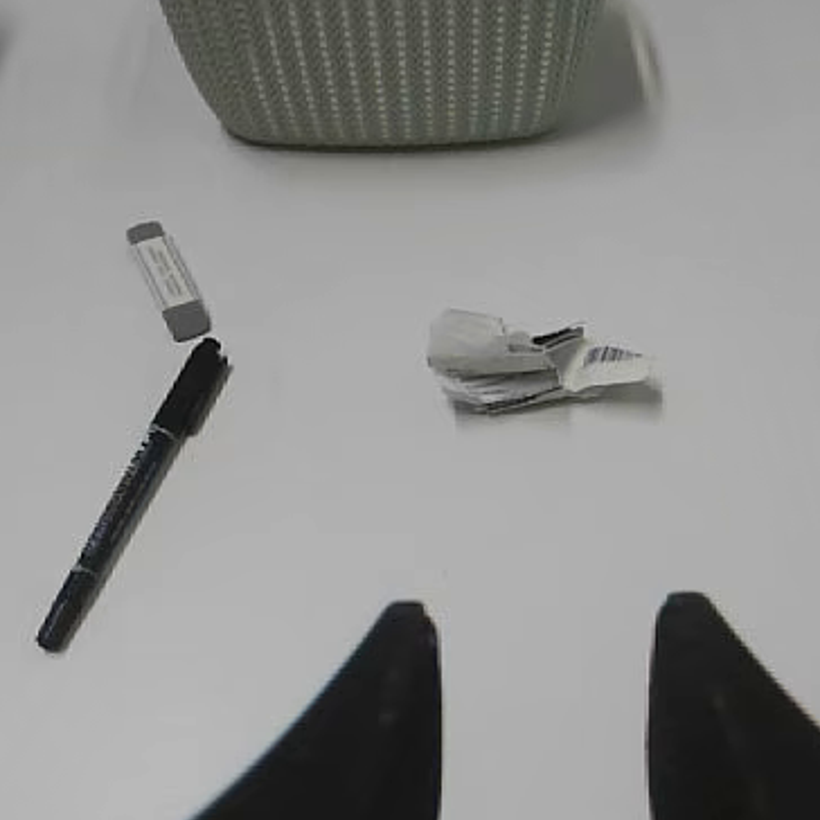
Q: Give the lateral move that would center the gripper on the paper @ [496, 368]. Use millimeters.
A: 16 millimeters to the left.
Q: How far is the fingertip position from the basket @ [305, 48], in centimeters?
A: 40 centimeters.
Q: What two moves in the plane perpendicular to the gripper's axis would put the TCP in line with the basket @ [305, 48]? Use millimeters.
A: 94 millimeters to the left / 37 millimeters up.
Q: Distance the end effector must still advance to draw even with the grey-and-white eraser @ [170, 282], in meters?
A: 0.33 meters.
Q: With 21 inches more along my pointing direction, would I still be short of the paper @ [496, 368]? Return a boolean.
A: False
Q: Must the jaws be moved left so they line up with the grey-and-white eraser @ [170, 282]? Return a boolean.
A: True
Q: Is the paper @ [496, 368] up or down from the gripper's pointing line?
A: Down.
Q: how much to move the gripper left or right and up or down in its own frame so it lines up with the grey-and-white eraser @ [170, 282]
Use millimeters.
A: 145 millimeters to the left / 46 millimeters down.
